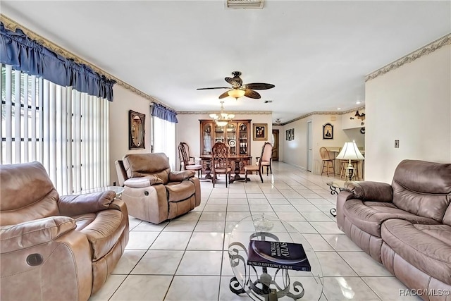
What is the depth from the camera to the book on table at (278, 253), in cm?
122.2
